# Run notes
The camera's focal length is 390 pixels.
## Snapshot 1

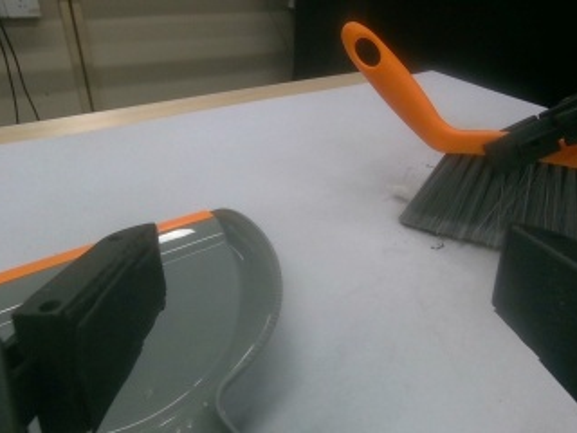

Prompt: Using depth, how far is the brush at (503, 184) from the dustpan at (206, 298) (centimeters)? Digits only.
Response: 22.0

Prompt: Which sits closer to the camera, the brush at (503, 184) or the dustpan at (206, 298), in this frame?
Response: dustpan

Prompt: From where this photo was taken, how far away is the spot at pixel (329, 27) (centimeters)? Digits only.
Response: 150.3

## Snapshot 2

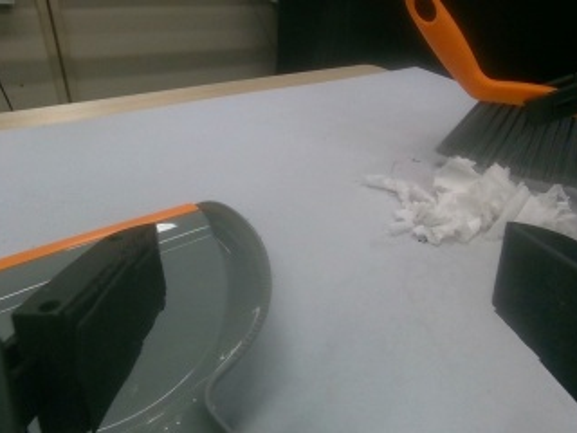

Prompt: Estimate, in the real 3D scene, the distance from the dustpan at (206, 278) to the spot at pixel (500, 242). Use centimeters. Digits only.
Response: 21.3

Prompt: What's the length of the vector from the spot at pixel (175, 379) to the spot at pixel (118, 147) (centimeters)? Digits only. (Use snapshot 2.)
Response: 23.4

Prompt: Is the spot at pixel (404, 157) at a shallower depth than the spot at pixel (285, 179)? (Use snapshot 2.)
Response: No.

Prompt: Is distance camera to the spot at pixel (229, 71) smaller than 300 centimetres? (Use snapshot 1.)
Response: Yes.

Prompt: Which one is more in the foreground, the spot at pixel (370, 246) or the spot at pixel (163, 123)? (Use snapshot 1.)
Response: spot at pixel (370, 246)

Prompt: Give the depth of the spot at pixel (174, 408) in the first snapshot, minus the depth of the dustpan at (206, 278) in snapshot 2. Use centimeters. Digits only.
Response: -5.4

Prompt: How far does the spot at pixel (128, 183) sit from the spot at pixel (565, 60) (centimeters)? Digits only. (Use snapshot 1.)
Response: 93.9

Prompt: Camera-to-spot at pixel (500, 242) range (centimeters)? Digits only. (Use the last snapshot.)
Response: 28.6

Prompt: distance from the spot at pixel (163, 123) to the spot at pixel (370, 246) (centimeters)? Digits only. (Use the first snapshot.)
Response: 26.0

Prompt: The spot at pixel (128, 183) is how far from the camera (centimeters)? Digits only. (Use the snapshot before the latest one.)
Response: 31.3

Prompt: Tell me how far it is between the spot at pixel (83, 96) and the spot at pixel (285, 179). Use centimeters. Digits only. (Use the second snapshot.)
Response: 134.7

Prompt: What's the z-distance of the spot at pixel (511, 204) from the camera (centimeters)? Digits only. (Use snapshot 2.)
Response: 30.6

